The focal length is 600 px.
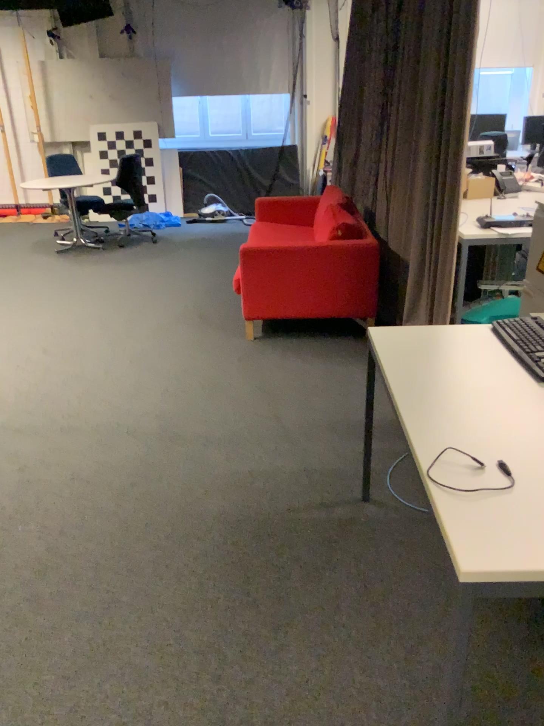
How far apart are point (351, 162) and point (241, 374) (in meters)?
1.74

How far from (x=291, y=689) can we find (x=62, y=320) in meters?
3.44

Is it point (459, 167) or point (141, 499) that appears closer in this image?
point (141, 499)

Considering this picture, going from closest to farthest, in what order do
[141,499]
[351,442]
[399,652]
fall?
[399,652] → [141,499] → [351,442]

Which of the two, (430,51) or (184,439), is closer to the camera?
(184,439)

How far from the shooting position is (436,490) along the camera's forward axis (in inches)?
48.3

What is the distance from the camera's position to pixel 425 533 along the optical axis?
2.19 meters

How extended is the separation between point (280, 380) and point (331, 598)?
1630mm

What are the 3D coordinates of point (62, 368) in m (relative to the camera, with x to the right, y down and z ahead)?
(-1.26, 0.08, 3.64)

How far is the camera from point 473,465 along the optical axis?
131cm

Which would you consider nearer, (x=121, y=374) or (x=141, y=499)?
(x=141, y=499)

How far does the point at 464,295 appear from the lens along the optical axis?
4098 millimetres

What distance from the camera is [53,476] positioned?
2584 mm

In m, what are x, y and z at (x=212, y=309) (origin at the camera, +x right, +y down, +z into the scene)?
(-0.45, -0.36, 4.66)

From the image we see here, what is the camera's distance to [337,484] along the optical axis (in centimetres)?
247

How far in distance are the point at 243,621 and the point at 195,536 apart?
0.44 meters

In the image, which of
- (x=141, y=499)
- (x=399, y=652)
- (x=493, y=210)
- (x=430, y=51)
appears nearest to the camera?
(x=399, y=652)

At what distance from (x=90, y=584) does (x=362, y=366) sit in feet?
6.65

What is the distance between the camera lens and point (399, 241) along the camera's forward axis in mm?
3828

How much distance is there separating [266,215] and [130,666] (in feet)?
12.1

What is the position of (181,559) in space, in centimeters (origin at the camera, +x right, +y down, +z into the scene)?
(-31, 71, 210)

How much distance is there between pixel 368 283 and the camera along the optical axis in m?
3.89

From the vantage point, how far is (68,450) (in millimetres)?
2770
